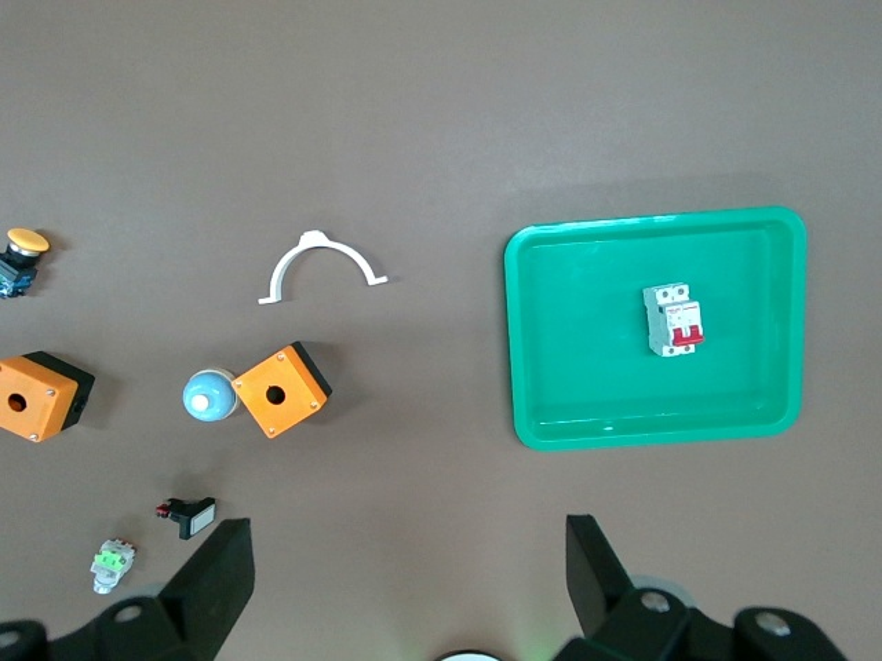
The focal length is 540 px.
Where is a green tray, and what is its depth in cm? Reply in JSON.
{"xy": [593, 386], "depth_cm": 64.6}
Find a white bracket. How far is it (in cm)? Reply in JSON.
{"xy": [313, 240], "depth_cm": 61.4}
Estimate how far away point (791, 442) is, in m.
0.652
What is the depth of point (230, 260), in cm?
63.2
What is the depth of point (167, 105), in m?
0.603
